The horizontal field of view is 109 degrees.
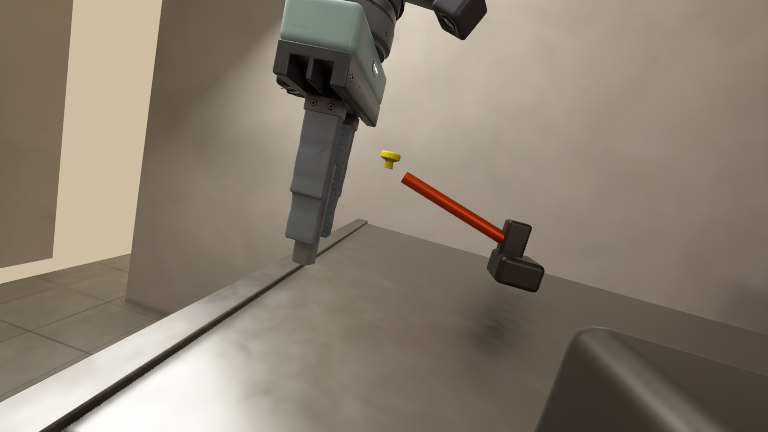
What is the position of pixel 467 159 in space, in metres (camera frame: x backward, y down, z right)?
(-1.207, -0.247, 0.365)

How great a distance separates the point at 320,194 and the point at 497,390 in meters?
0.276

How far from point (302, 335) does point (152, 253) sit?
5.453ft

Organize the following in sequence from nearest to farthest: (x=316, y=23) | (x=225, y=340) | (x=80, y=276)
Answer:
(x=316, y=23)
(x=225, y=340)
(x=80, y=276)

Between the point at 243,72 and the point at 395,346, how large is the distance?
145.6 cm

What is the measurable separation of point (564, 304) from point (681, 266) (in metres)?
0.926

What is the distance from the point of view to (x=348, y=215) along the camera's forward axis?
131.1 cm

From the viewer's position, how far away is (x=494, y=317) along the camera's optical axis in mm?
478

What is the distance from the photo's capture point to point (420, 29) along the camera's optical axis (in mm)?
1176

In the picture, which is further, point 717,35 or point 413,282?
point 717,35

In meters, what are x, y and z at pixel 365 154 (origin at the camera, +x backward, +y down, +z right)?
(-1.268, -0.282, -0.085)

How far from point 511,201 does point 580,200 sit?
0.275m

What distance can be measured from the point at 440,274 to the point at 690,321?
2.629 ft

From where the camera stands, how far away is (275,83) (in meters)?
1.290

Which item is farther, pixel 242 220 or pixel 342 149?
pixel 242 220

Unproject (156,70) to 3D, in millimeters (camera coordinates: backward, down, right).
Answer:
(-1368, -721, -1127)

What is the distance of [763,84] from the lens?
1.029 metres

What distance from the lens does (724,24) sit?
3.366 ft

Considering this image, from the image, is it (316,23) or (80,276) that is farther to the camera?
(80,276)

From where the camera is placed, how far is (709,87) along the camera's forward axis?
105.4cm

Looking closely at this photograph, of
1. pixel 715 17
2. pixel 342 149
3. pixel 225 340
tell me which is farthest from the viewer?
pixel 715 17

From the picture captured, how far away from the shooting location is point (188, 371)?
221 mm

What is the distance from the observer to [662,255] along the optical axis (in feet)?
3.741
